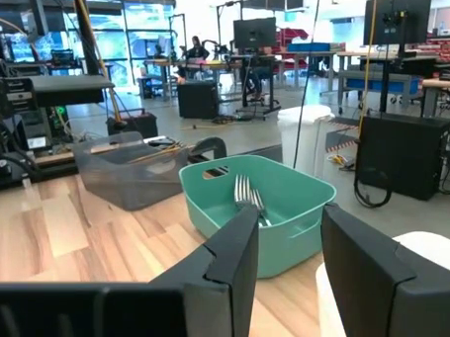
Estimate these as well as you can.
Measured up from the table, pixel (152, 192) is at 2 centimeters.
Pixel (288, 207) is 2 centimeters above the table.
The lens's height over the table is 25 centimeters.
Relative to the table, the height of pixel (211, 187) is 4 centimeters.
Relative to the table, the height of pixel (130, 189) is 4 centimeters.
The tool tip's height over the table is 19 centimeters.
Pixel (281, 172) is 7 centimeters above the table.
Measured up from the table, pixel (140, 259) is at 0 centimeters.
